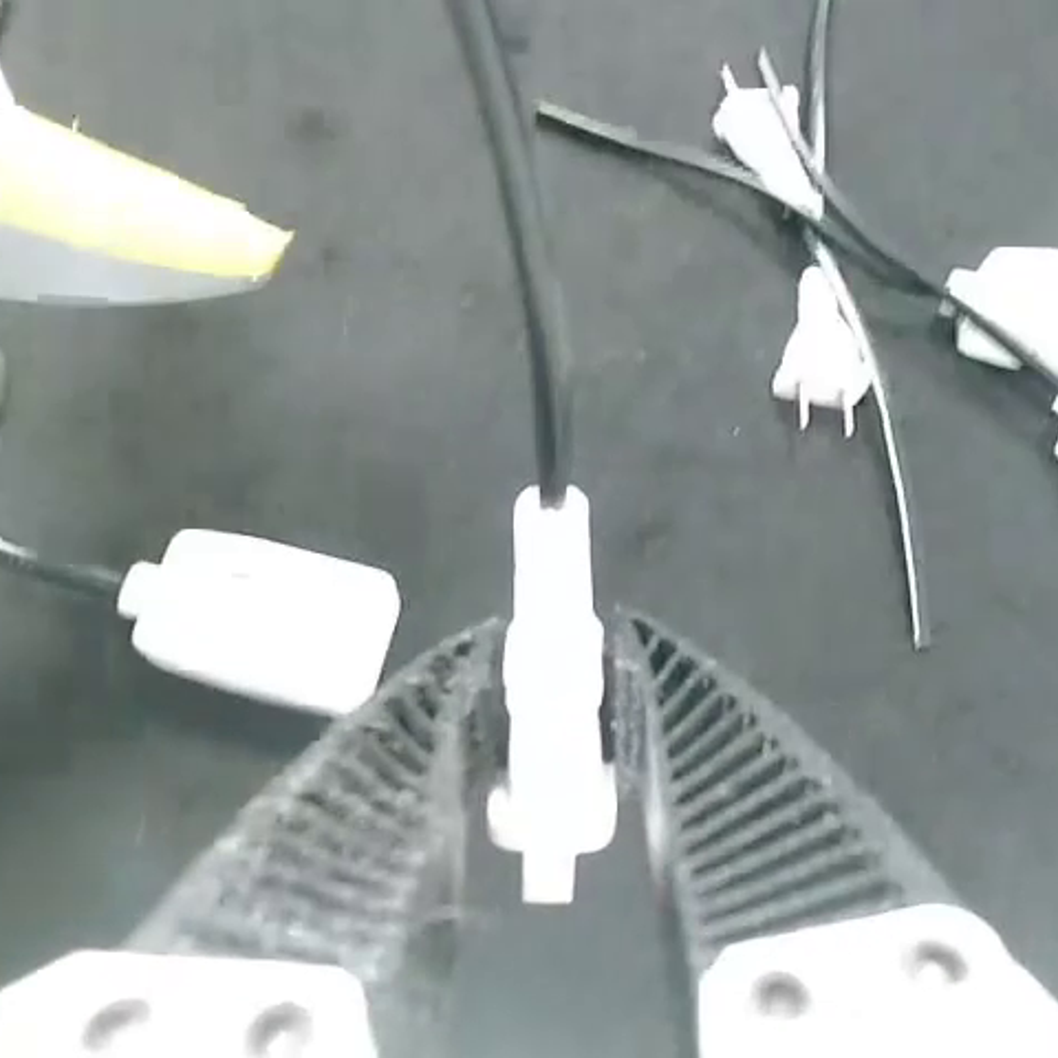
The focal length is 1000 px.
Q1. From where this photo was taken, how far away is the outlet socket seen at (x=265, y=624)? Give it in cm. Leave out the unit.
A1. 22.8

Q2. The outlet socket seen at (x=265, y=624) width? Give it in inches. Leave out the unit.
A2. 1.4

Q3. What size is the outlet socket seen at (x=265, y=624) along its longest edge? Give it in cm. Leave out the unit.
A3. 6.2

